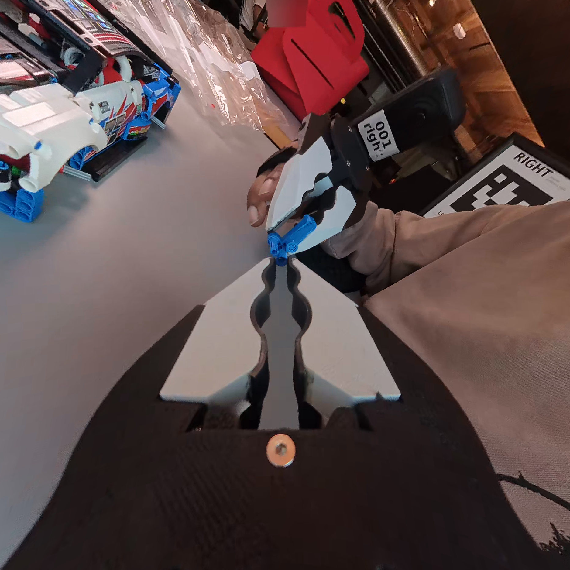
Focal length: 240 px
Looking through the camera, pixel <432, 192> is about 117.4 centimetres away.
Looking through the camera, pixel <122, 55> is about 18.0 centimetres away.
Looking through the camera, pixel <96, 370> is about 12.4 centimetres away.
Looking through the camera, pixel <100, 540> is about 3.9 centimetres away.
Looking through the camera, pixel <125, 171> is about 21.1 centimetres away.
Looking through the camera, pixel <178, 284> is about 18.7 centimetres away.
